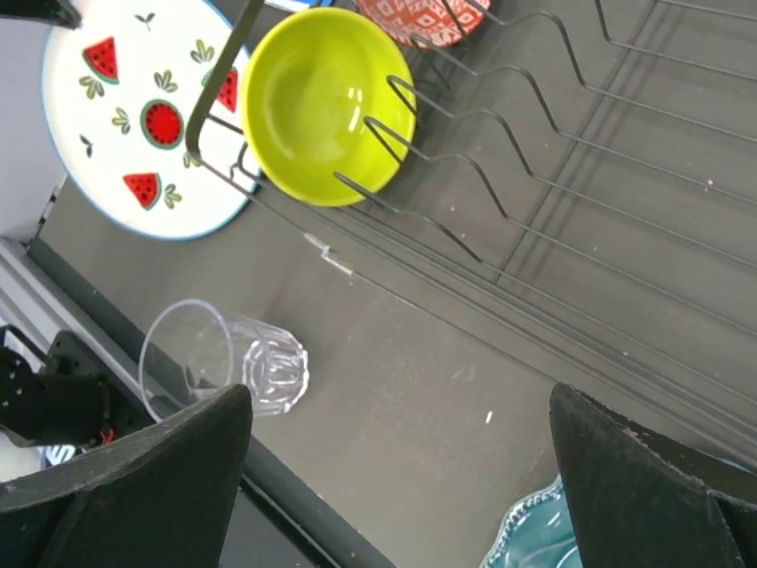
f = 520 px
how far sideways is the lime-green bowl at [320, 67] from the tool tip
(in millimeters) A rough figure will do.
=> 53 mm to the left
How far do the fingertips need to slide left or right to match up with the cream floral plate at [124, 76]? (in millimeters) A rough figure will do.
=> 237 mm to the left
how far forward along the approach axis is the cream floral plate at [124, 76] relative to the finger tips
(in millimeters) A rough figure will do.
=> 357 mm
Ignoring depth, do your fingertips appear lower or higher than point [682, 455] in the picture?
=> higher
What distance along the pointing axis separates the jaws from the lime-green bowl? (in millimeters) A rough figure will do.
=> 247 mm
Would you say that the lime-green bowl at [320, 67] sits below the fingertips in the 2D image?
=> no
